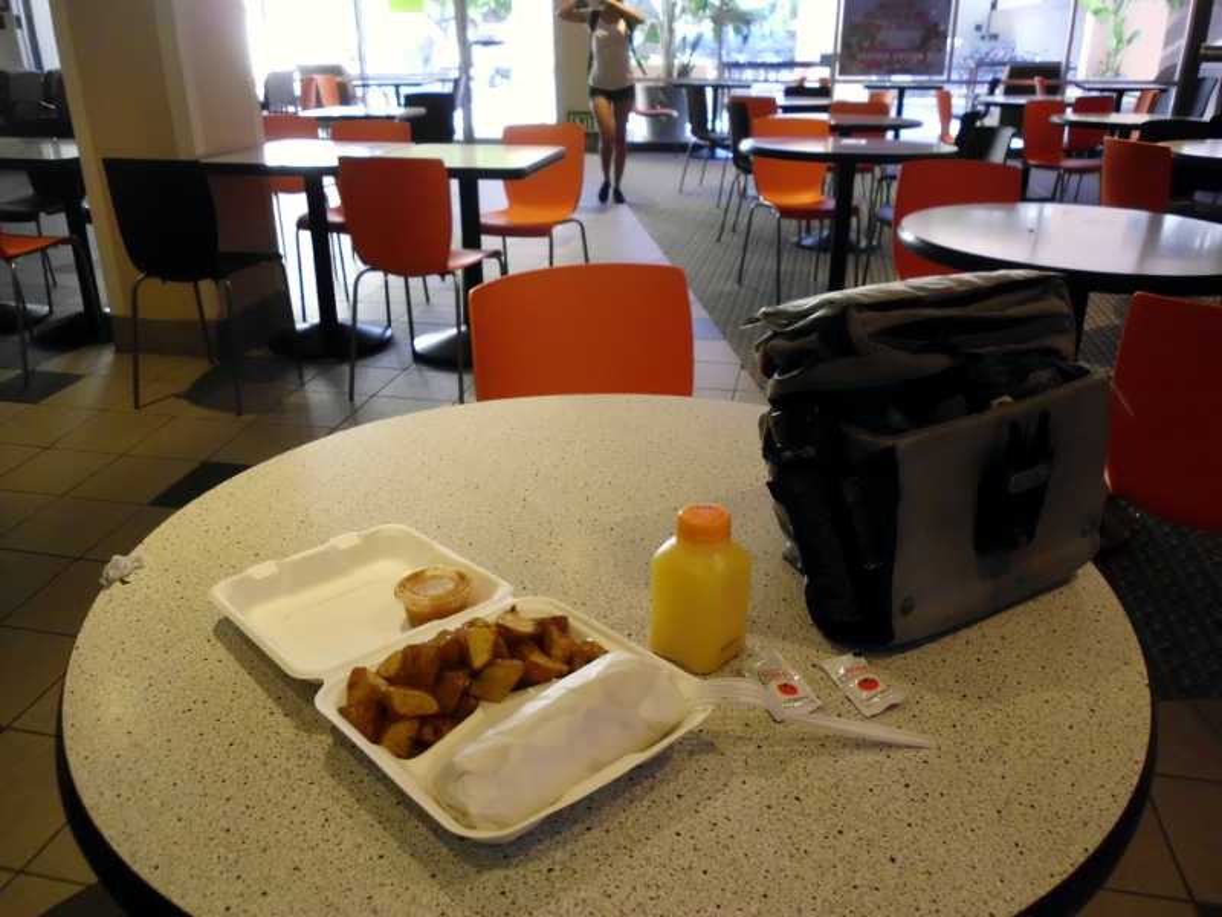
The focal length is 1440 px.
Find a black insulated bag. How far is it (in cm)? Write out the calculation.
Pixel: (932, 448)
Endpoints: (886, 644), (972, 274)
Size in the image = √((972 − 886)² + (644 − 274)²) = 380 px
Real size ≈ 30.9 cm
Depth = focal length × real size / size in the image = 1440 × 30.9 / 380 = 117.1 cm
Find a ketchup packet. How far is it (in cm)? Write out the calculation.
Pixel: (862, 683)
Endpoints: (825, 659), (894, 705)
Size in the image = √((894 − 825)² + (705 − 659)²) = 83 px
Real size ≈ 6.5 cm
Depth = focal length × real size / size in the image = 1440 × 6.5 / 83 = 112.8 cm
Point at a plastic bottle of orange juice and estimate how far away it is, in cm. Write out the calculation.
Pixel: (700, 592)
Endpoints: (695, 673), (704, 503)
Size in the image = √((704 − 695)² + (673 − 503)²) = 170 px
Real size ≈ 13.4 cm
Depth = focal length × real size / size in the image = 1440 × 13.4 / 170 = 113.5 cm
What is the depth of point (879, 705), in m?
1.113
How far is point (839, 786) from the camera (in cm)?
104.5
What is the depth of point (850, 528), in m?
1.147
